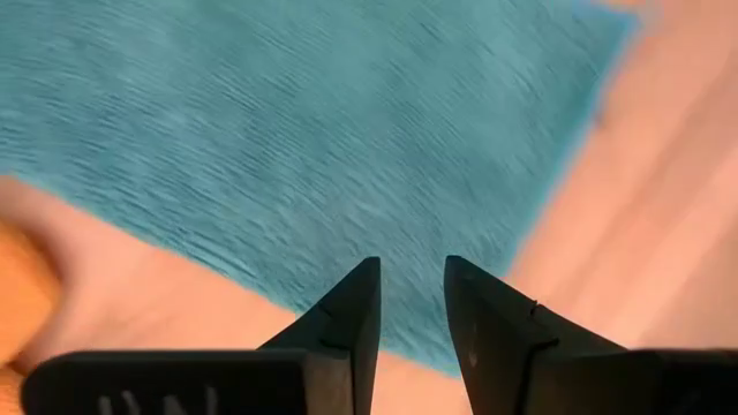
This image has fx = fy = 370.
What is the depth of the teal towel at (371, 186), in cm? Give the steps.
True size ≈ 19.4 cm
Edges: (42, 186), (549, 186)
Size in pixels = 549 - 42 = 507 px
Depth = focal length * true size / size in pixels = 370 * 19.4 / 507 = 14.2 cm
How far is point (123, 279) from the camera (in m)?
0.140
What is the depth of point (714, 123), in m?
0.158
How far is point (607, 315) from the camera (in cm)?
16.1
